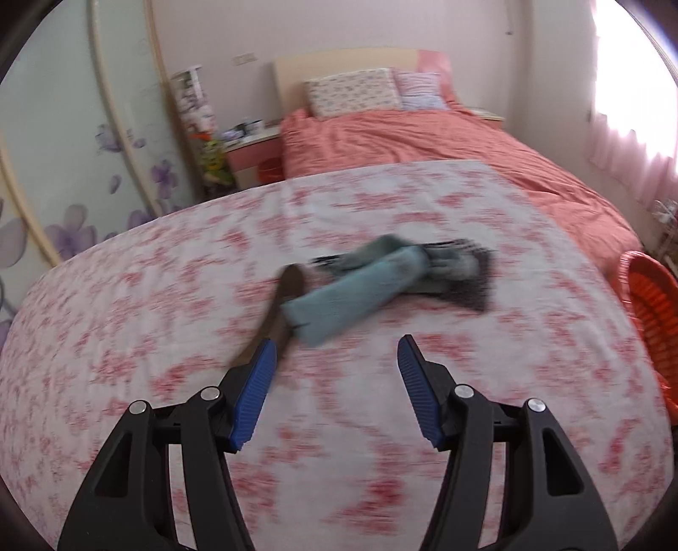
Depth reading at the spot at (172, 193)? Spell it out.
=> One hundred fifty-four centimetres.
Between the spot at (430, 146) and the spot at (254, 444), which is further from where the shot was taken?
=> The spot at (430, 146).
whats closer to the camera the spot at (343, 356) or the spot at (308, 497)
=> The spot at (308, 497).
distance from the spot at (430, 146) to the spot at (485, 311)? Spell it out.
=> One hundred twenty centimetres.
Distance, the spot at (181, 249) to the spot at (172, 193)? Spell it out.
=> One hundred sixty-eight centimetres.
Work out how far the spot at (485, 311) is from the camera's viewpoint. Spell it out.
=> Eighteen centimetres.
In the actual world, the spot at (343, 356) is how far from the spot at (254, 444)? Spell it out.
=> Nine centimetres.
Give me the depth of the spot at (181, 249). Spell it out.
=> Twenty-nine centimetres.
